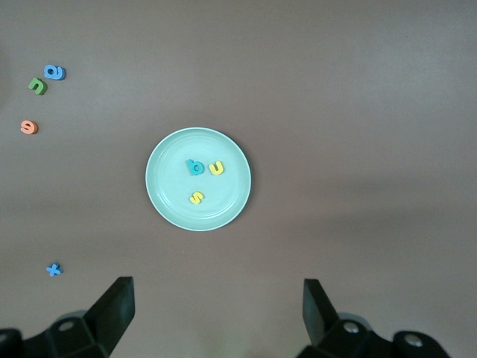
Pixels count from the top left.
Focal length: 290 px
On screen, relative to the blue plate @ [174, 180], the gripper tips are lower.
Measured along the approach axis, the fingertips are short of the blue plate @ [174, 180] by 0.402 metres.
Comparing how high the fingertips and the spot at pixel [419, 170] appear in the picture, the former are lower.
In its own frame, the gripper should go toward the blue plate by 0.113 metres to the left and 0.012 metres up.
